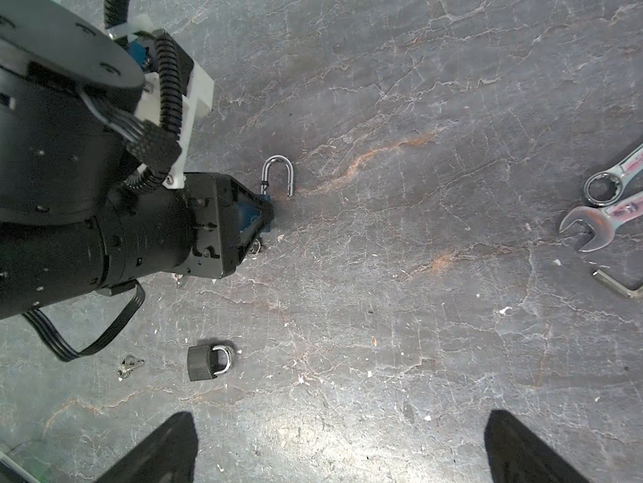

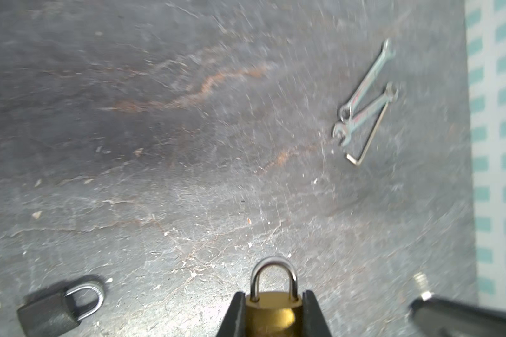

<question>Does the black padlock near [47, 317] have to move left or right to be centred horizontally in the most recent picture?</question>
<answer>Right.</answer>
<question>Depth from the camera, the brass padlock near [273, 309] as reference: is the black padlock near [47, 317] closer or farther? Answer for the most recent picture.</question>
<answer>Farther.</answer>
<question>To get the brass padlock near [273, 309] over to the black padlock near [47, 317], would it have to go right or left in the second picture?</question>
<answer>Left.</answer>
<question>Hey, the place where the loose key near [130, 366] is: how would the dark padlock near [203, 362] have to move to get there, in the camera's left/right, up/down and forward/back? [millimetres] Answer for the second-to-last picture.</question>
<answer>Left by 108 mm, down by 21 mm, forward by 52 mm.</answer>
